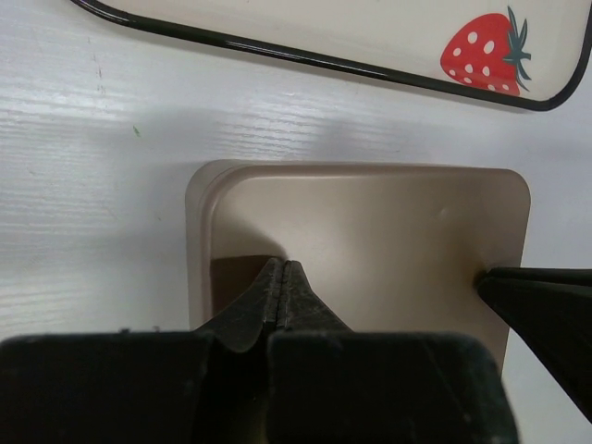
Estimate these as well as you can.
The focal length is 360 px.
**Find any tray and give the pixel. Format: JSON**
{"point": [325, 29]}

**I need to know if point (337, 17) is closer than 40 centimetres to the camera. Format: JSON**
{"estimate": true}

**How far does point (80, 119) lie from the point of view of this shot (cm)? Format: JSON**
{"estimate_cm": 16.7}

